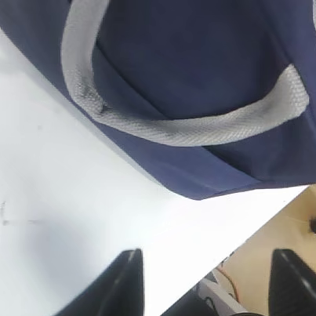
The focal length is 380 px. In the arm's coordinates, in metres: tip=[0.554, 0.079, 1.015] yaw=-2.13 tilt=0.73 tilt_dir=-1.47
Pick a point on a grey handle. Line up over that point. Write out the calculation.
Grey handle: pixel (185, 125)
Going straight down, the gripper lands at: (37, 227)
Offset right in the picture ≈ 0.031 m
Offset up in the picture ≈ 0.061 m
Picture right, in the arm's axes = (cos(yaw), sin(yaw)) = (cos(-2.13), sin(-2.13)) = (-0.531, -0.848)
Picture up, in the arm's axes = (-sin(yaw), cos(yaw)) = (0.848, -0.531)
Move = offset right × picture right + offset up × picture up = 0.031 × (-0.531, -0.848) + 0.061 × (0.848, -0.531) = (0.035, -0.059) m
New position = tip + move = (0.554, 0.079) + (0.035, -0.059) = (0.589, 0.020) m
Length of the move = √(0.035² + (-0.059)²) = 0.069 m
Lined up already (within 0.02 m)? 0.069 ≥ 0.02, so no
